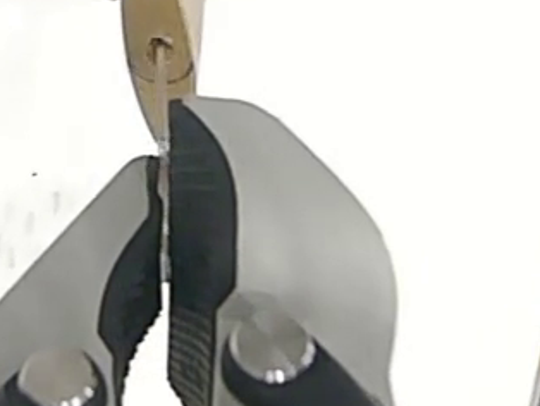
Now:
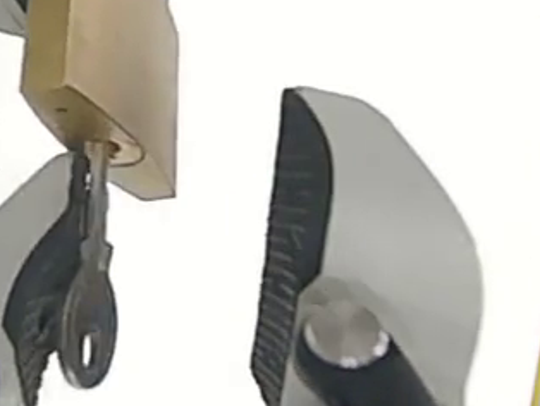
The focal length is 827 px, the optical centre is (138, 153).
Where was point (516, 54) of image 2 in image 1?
[518, 127]
